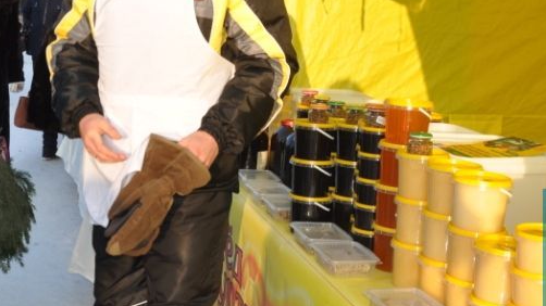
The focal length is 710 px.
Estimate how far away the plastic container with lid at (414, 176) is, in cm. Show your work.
Opposite edges: (413, 153), (412, 199)
Real size ≈ 13.9 cm
Size in the image = √((413 − 412)² + (199 − 153)²) = 46 px
Distance from the camera = focal length × real size / size in the image = 710 × 13.9 / 46 = 214.5 cm
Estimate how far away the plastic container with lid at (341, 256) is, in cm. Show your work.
Opposite edges: (315, 258), (377, 257)
Real size ≈ 20.3 cm
Size in the image = √((377 − 315)² + (258 − 257)²) = 62 px
Distance from the camera = focal length × real size / size in the image = 710 × 20.3 / 62 = 232.5 cm
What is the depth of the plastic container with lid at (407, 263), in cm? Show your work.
Opposite edges: (406, 243), (404, 287)
Real size ≈ 13.6 cm
Size in the image = √((406 − 404)² + (287 − 243)²) = 44 px
Distance from the camera = focal length × real size / size in the image = 710 × 13.6 / 44 = 219.5 cm
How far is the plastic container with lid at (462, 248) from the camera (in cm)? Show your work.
Opposite edges: (464, 229), (458, 279)
Real size ≈ 13.7 cm
Size in the image = √((464 − 458)² + (279 − 229)²) = 50 px
Distance from the camera = focal length × real size / size in the image = 710 × 13.7 / 50 = 194.5 cm
